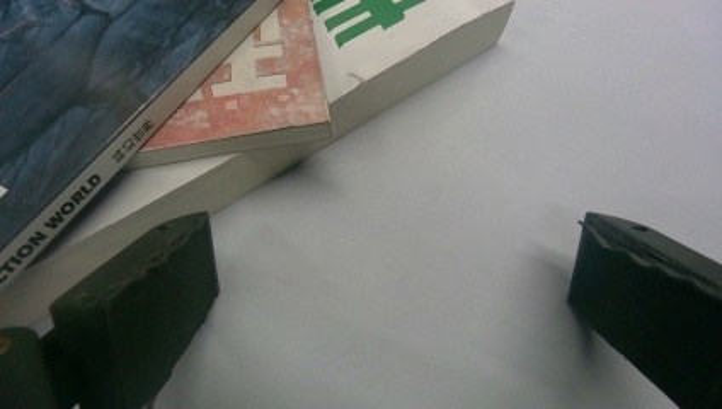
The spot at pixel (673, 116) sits 122 mm from the camera.
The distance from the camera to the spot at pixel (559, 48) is 136 mm.
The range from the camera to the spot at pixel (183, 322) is 69 mm.
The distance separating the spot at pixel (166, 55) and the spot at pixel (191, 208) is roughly 38 mm.
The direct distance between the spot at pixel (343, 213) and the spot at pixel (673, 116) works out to 114 mm.
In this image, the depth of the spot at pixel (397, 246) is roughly 101 mm.
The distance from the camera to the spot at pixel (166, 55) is 90 mm.
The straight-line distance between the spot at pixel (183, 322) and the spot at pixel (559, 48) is 149 mm.
